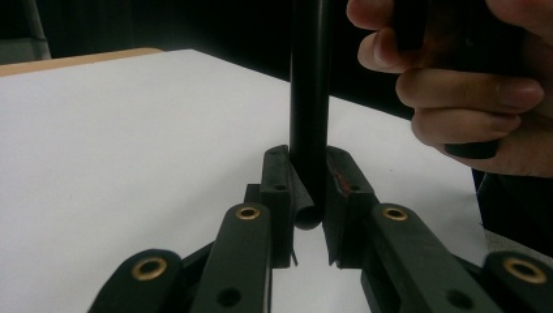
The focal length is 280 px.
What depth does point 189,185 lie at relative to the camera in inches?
8.43

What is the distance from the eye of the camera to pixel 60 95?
296 millimetres

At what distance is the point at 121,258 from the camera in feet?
0.506

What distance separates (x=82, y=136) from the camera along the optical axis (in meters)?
0.243

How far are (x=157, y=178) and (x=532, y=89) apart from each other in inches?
8.83

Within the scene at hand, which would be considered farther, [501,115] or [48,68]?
[48,68]

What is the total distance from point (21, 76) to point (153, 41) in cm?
113.5

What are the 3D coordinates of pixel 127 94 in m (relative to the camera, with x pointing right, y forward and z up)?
(-0.173, 0.327, 0.072)

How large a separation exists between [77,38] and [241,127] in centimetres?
179.7

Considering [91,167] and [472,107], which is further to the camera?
[91,167]

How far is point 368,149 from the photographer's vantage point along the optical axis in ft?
1.062

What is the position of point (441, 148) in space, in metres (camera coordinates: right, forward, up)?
(0.089, 0.151, 0.005)

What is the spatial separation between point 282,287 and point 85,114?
0.250m

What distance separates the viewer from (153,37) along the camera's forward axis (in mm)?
1310

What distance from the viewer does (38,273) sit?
0.457ft

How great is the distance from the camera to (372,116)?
0.416m

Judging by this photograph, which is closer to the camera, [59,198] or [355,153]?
[59,198]
